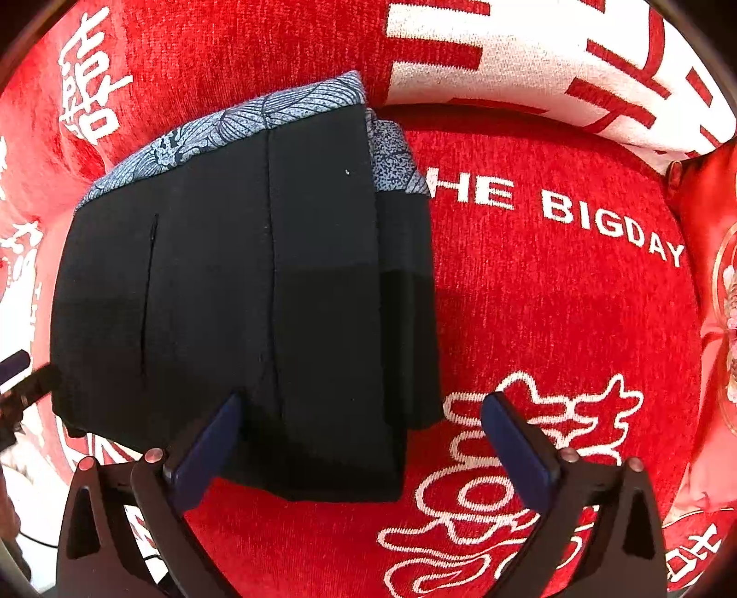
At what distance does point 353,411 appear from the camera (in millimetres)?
95

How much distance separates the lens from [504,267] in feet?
0.50

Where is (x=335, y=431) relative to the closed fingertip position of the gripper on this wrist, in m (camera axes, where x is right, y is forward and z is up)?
(-0.012, -0.034, -0.007)

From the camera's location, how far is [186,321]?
0.11m

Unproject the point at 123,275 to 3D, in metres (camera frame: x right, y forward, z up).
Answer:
(-0.139, 0.119, 0.021)

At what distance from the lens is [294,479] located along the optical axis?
0.322 ft

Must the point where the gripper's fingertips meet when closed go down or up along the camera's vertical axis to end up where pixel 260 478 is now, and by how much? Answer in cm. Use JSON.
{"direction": "down", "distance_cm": 3.6}

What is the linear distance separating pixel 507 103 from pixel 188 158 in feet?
0.67

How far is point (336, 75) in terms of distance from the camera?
0.401 feet

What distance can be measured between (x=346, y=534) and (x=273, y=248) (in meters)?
0.17

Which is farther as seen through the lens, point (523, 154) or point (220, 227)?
point (523, 154)

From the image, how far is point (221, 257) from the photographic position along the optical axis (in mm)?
107

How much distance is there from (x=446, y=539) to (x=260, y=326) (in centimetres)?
16.2

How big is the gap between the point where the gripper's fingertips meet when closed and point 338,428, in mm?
36

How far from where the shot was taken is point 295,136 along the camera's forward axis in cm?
10.1

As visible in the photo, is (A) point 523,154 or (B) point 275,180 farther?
(A) point 523,154

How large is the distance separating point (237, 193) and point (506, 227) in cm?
15.2

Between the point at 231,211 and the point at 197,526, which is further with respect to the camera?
the point at 197,526

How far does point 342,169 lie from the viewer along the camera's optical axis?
0.10m

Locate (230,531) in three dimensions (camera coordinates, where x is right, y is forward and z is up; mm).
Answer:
(-96, 140, -158)

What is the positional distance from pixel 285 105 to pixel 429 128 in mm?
121

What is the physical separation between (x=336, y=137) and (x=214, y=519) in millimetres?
244

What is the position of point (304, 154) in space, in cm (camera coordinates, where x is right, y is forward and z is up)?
(-2.4, 10.0, 6.3)

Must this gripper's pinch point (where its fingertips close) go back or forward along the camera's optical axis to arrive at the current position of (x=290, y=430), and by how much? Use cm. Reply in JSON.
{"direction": "back", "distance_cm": 3.2}

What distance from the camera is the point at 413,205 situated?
123mm
